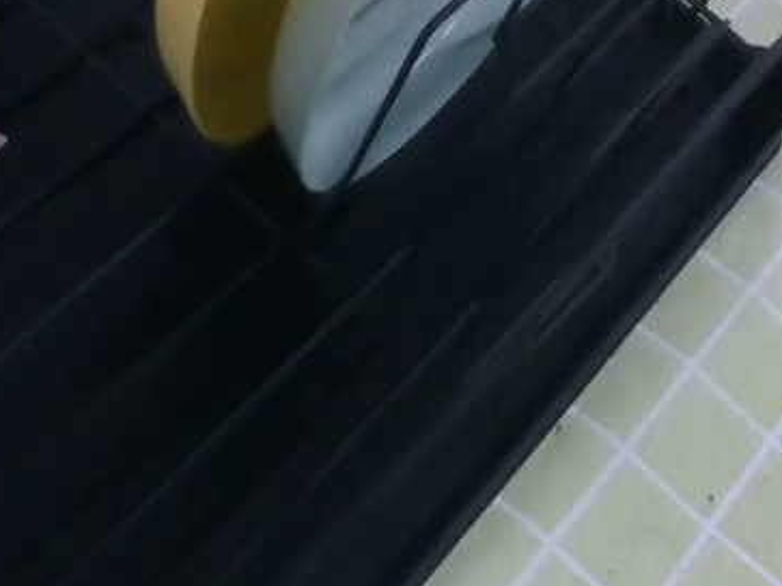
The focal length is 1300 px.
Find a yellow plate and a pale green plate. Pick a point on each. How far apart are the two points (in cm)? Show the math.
Yellow plate: at (227, 26), depth ≈ 34.3 cm
Pale green plate: at (378, 48), depth ≈ 36.0 cm
Difference across the image ≈ 3.9 cm
Depth difference = 36.0 - 34.3 = 1.7 cm
Straight-line distance = sqrt(difference across the image^2 + depth difference^2) = sqrt(3.9^2 + 1.7^2) = 4.3 cm
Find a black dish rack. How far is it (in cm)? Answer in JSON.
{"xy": [160, 457], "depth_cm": 38.0}
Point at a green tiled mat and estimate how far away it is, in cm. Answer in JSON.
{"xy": [696, 524], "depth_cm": 45.2}
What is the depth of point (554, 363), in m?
0.437
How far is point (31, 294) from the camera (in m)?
0.390
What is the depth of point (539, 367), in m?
0.433
